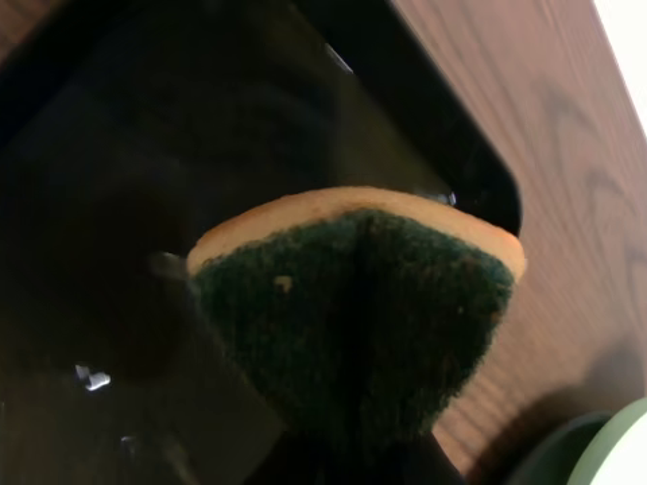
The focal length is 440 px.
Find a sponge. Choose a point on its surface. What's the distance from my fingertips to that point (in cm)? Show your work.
Where the fingertips would meet: pixel (351, 398), depth ≈ 9.5 cm
Sponge: pixel (353, 278), depth ≈ 6.9 cm
Ahead = object depth - fingertip depth = 6.9 - 9.5 = -2.6 cm
Right of the fingertips ≈ 0.1 cm
Down from the fingertips ≈ -2.8 cm
Distance = √(ahead² + right² + down²) = √((-2.6)² + 0.1² + (-2.8)²) = 3.8 cm
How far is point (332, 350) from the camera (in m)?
0.069
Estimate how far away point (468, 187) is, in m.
0.223
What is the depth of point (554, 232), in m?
0.323
